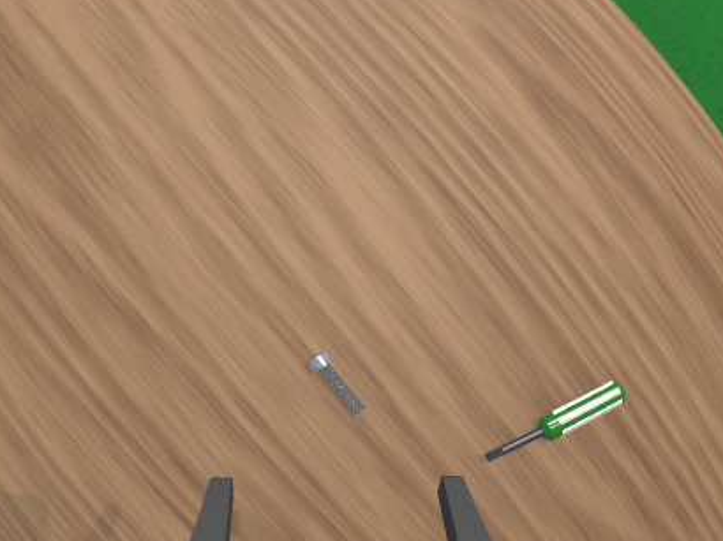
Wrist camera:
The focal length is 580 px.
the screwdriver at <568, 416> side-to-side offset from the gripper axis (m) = right by 0.147
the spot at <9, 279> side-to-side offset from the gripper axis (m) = left by 0.192
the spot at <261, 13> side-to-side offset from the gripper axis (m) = left by 0.033
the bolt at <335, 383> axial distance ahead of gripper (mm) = 157
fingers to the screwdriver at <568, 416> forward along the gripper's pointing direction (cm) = 13.8
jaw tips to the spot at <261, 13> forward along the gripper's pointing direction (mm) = 294
